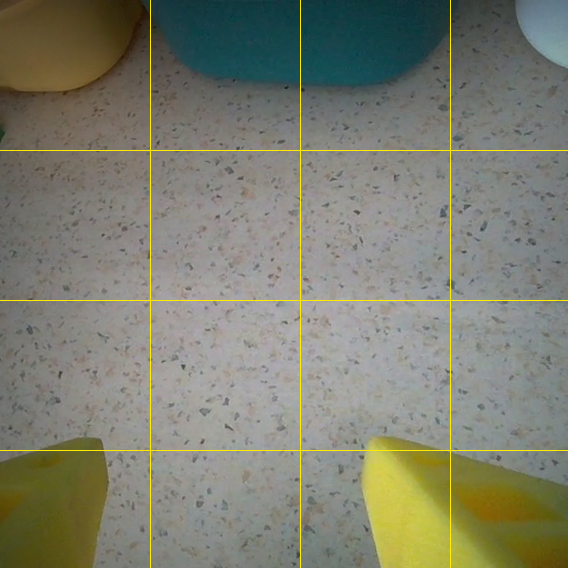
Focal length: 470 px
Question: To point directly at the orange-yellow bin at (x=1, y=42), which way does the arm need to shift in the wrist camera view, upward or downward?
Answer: up

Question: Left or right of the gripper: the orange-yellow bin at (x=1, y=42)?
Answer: left

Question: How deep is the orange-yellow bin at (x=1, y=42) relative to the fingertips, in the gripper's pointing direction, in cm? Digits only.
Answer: 18.3

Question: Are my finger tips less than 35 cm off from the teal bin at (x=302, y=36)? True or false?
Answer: true

